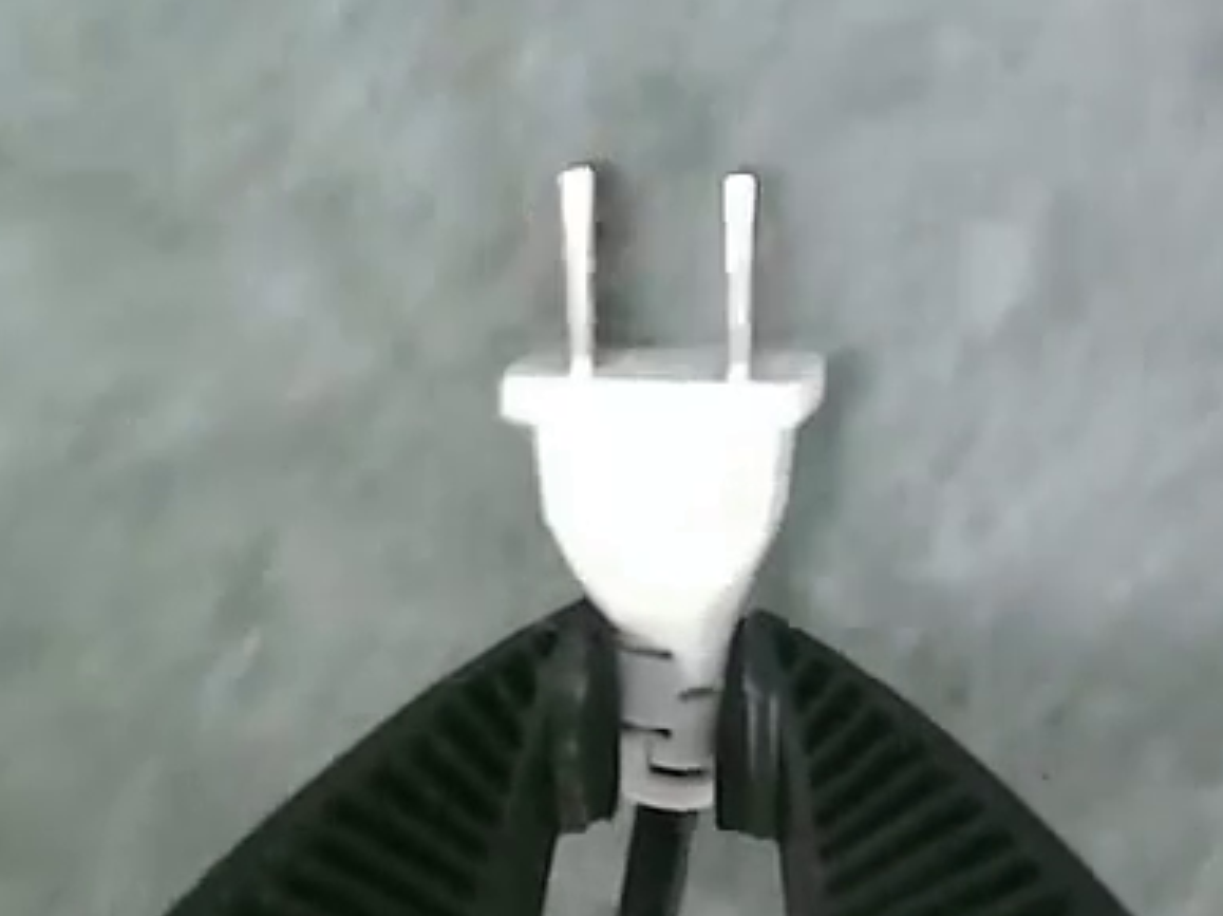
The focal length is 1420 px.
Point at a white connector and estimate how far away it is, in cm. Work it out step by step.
Position in the image: (663, 448)
Opposite edges: (538, 446), (782, 512)
Size in the image = sqrt((782 - 538)^2 + (512 - 446)^2) = 253 px
Real size ≈ 2.0 cm
Distance from the camera = focal length * real size / size in the image = 1420 * 2.0 / 253 = 11.2 cm
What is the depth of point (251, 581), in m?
0.132
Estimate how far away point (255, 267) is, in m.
0.120
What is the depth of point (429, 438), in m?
0.127
